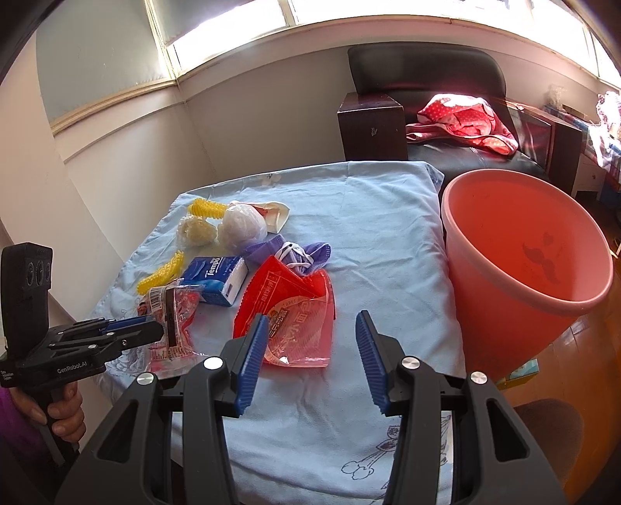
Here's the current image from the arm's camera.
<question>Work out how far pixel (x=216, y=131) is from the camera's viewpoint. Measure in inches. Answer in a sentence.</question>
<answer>Relative to the camera, pixel (x=216, y=131) sits at a depth of 49.9 inches.</answer>
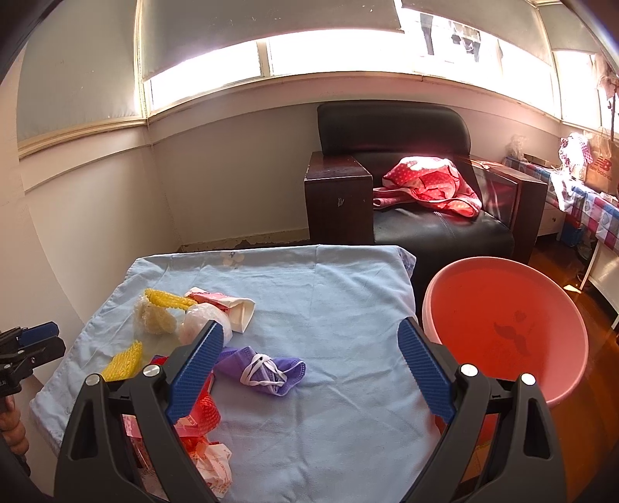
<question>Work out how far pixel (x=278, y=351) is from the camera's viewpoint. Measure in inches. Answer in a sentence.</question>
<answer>Relative to the camera, pixel (x=278, y=351) sits at a depth of 9.5 inches.</answer>
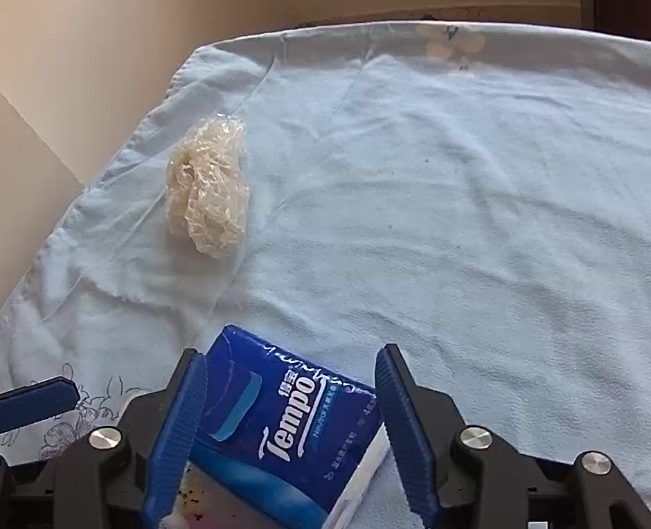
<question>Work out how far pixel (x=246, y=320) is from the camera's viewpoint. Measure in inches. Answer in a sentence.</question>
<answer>Relative to the camera, pixel (x=246, y=320) sits at a depth of 7.6 inches.</answer>
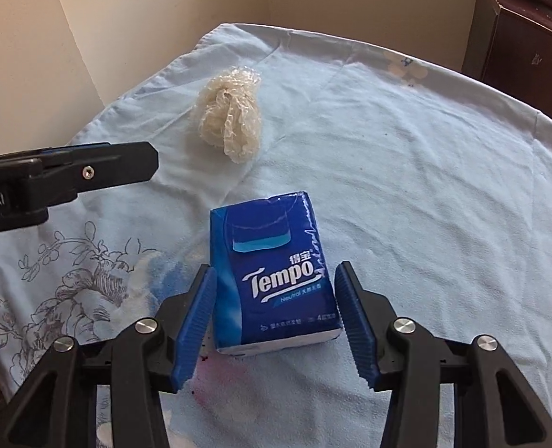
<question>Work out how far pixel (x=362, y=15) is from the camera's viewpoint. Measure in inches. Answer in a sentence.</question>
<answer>Relative to the camera, pixel (x=362, y=15) sits at a depth of 38.5 inches.</answer>
